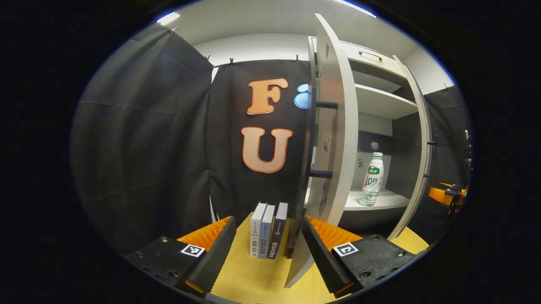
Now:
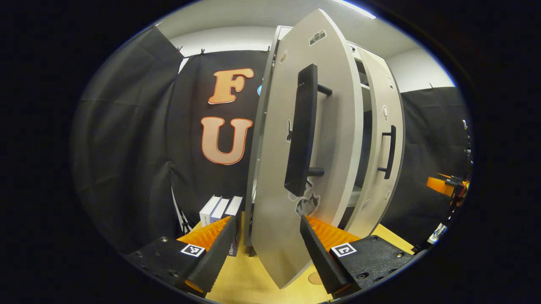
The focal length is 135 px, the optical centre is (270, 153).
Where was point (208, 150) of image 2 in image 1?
[248, 159]
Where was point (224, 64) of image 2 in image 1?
[256, 74]
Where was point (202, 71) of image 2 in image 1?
[235, 81]
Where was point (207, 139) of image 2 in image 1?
[248, 148]
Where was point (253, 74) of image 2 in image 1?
[288, 85]
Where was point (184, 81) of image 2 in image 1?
[218, 91]
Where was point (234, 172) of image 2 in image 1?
[277, 180]
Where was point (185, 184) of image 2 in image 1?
[224, 191]
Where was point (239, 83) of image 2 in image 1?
[276, 94]
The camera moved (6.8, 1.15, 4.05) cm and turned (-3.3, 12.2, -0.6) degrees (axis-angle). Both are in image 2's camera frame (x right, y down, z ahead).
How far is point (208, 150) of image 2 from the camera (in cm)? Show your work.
Match in image 1: (248, 159)
Lens distortion: small
With the camera's turn undone = (248, 159) rotated by (3.3, -12.2, 0.6) degrees = (217, 151)
Parallax in x = 217 − 208 = 9 px, too small to triangulate
Depth ≈ 76.4 cm
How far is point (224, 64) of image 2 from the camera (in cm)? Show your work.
Match in image 1: (256, 74)
Lens distortion: too large to triangulate
Depth ≈ 74.7 cm
